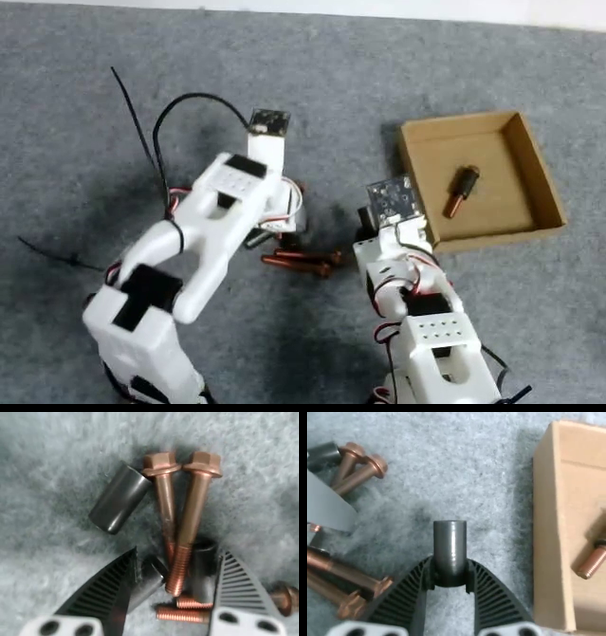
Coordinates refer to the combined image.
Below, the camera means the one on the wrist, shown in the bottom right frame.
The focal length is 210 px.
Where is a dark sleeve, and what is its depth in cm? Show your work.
Position in the image: (449, 547)
Endpoints: (449, 520), (449, 587)
Size in pixels = 587 − 520 = 67 px
Physical size ≈ 3.7 cm
Distance = focal length × physical size / size in pixels = 210 × 3.7 / 67 = 11.6 cm
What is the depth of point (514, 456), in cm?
19.9
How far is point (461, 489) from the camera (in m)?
0.18
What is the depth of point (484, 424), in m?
0.21
